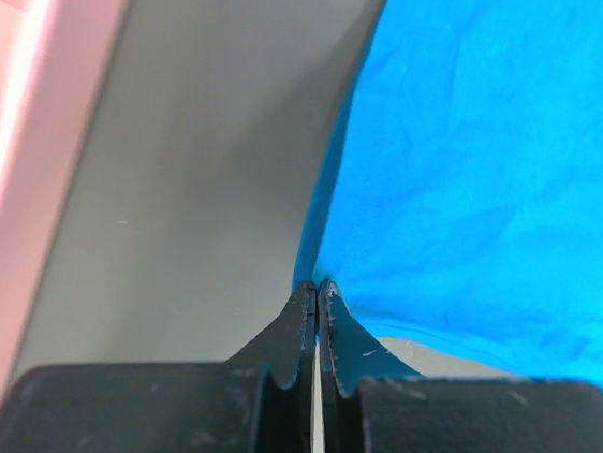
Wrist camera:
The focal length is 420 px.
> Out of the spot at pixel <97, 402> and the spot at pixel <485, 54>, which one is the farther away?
the spot at pixel <485, 54>
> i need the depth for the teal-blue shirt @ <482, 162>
21 centimeters
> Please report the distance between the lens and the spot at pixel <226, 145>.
21 centimeters
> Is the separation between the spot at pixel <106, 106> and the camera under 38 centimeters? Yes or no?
yes
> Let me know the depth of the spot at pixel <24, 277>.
20 centimeters
